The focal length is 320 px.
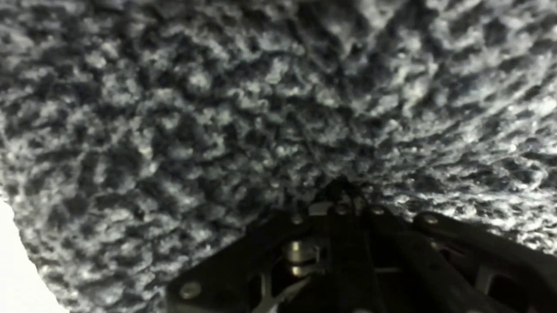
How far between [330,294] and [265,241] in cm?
3.0

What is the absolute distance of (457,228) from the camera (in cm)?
11.4

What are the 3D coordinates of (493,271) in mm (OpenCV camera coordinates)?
(68, 36, 101)

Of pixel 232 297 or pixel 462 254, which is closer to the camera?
pixel 232 297

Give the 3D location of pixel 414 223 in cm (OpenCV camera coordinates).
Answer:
(5.1, 2.5, 12.1)

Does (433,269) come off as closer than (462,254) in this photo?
Yes

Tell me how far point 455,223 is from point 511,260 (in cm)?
2.1

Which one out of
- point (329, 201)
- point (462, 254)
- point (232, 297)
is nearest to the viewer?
point (232, 297)

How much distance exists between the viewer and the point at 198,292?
3.36 inches

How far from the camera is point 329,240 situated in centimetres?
10.1

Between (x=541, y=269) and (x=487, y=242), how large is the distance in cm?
1.5

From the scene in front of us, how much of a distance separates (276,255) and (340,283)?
0.031 m

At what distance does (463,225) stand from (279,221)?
0.218 ft

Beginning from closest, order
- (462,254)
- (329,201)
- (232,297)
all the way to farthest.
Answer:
(232,297) < (462,254) < (329,201)

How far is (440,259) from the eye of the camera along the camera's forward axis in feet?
0.300

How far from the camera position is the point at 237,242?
0.350 feet

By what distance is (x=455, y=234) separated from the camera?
11.0 centimetres

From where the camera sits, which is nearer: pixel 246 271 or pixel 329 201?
pixel 246 271

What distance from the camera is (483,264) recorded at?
0.103 metres

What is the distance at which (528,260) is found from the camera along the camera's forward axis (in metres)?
0.097

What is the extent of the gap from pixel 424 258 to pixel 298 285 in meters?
0.045

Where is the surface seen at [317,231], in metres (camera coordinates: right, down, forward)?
(0.014, 0.028, 0.120)

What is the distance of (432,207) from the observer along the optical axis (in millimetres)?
157
